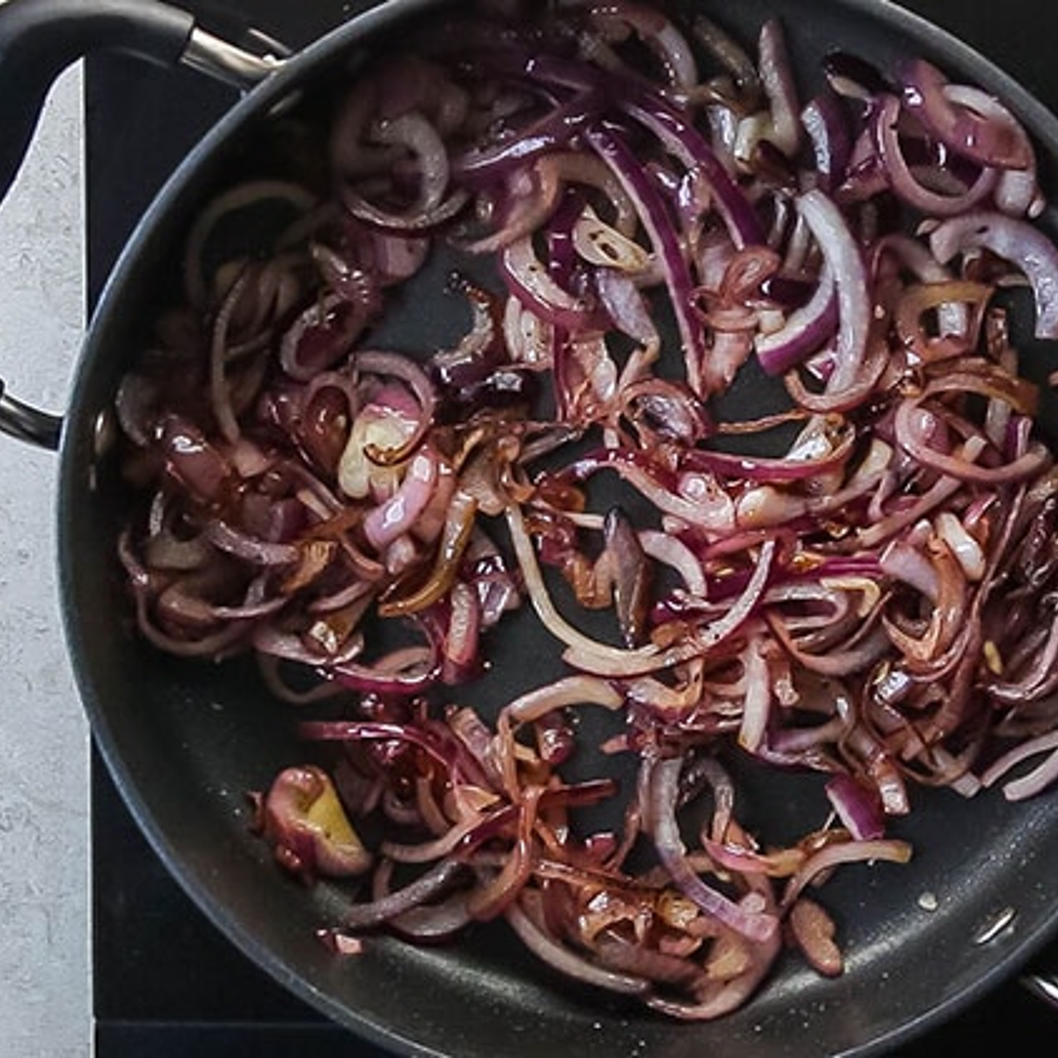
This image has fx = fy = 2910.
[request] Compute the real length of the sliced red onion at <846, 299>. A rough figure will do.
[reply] 2 inches.
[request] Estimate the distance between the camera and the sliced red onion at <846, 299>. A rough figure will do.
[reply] 30 inches.
